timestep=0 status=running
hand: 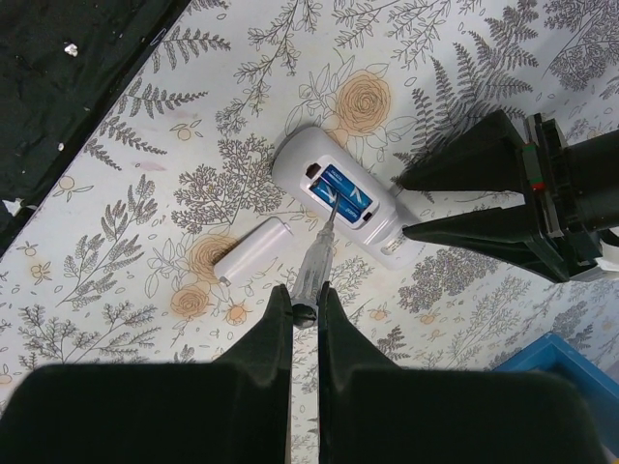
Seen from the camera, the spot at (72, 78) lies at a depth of 7.8 inches.
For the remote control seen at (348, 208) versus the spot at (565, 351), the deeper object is the spot at (565, 351).
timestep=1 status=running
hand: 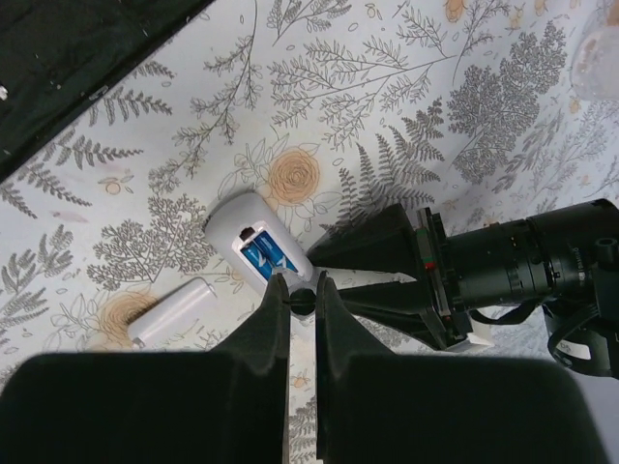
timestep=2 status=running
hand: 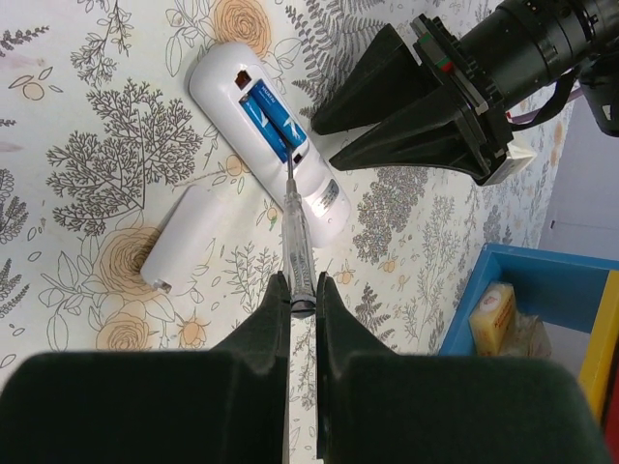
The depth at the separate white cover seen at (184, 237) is 8.3 inches.
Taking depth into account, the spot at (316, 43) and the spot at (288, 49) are 1.1 inches apart.
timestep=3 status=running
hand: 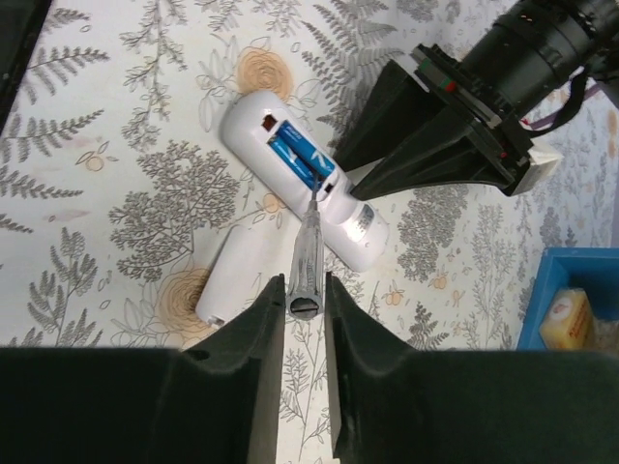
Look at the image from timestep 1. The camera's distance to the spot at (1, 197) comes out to 7.9 inches.
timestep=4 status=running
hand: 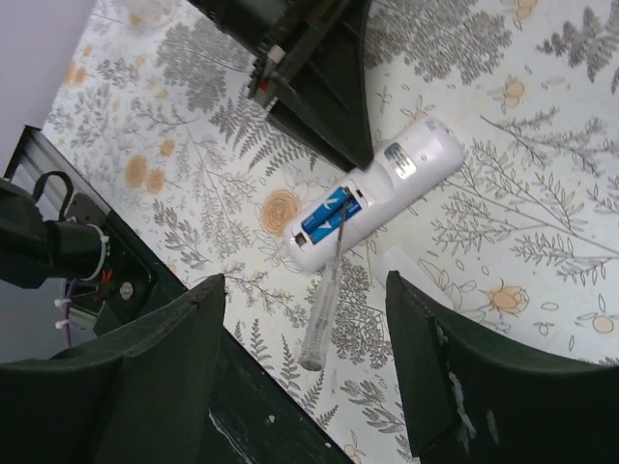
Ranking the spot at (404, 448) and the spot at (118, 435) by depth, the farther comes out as the spot at (404, 448).
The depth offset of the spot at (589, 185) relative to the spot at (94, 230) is -8.2 inches.
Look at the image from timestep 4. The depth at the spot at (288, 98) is 9.3 inches.
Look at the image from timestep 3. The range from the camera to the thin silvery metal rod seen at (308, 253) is 6.1 inches.
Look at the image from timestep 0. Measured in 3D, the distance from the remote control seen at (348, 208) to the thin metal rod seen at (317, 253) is 4.3 inches.
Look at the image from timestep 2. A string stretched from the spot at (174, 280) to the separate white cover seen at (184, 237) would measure 0.9 inches.
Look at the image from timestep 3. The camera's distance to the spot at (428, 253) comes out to 13.1 inches.
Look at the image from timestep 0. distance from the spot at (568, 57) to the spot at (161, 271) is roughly 13.3 inches
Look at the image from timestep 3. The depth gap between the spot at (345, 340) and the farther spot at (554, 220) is 14.8 inches.
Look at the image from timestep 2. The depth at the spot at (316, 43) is 10.2 inches.
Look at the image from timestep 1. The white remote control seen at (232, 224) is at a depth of 9.5 inches.
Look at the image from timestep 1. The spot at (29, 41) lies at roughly 7.2 inches from the camera.
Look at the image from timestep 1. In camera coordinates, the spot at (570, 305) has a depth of 10.2 inches.
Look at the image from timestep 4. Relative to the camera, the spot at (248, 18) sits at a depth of 9.3 inches.
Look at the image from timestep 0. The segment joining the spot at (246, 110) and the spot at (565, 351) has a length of 17.5 inches.
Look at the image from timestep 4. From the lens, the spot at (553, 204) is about 8.8 inches away.
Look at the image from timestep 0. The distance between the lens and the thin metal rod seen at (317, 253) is 6.2 inches.
